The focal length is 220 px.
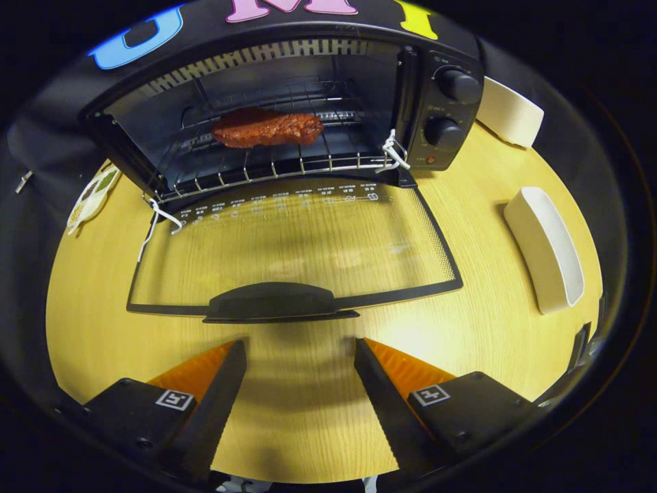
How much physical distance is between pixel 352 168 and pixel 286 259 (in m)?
0.114

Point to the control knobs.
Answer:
(458, 85)

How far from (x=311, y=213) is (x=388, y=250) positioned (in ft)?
0.258

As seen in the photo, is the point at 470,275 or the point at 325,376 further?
the point at 470,275

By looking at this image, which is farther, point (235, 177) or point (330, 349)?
point (235, 177)

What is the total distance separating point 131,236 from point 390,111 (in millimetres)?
321

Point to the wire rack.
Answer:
(263, 164)

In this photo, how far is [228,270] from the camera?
18.0cm

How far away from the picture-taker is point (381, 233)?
0.196 metres

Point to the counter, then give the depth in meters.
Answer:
(290, 411), 0.128 meters

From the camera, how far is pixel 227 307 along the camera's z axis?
0.165 metres

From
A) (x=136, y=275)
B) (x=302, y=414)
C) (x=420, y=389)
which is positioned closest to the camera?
(x=420, y=389)

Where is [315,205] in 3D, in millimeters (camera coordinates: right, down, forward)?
(-12, -45, 208)

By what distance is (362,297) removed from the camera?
171mm

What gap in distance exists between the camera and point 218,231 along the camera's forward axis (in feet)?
0.642

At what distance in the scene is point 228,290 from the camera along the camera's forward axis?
172 mm

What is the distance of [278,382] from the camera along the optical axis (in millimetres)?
140

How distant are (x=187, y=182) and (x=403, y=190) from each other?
22.1cm

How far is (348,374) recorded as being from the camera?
14.4 cm

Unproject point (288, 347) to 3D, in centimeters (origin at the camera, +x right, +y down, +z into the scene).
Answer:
(-2.8, 8.9, 15.3)
